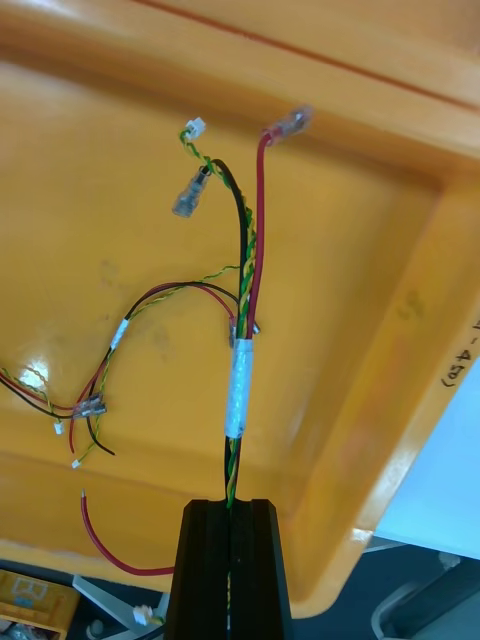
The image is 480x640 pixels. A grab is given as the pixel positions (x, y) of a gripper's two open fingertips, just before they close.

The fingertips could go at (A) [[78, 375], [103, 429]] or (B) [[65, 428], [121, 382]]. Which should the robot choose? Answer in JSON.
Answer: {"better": "A", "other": "blocked"}

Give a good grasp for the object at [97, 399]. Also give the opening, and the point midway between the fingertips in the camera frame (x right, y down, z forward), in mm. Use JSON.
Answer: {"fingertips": [[77, 383], [96, 423]], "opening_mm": 34, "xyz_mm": [-102, 59, 277]}

